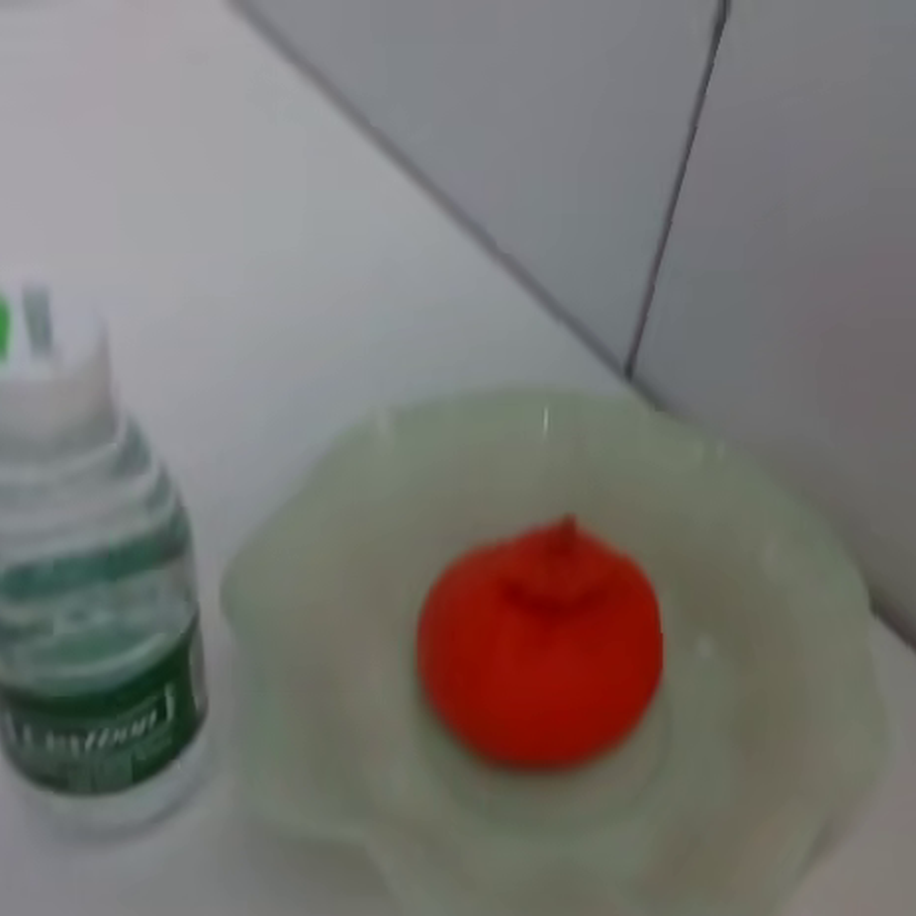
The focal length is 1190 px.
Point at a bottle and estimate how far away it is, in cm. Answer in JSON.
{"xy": [88, 596], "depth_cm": 30.0}
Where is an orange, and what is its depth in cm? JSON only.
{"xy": [541, 641], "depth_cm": 39.3}
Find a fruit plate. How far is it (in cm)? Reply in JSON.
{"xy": [782, 596], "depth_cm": 44.8}
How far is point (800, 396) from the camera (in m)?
0.49
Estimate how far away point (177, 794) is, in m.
0.38
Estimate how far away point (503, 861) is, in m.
0.39
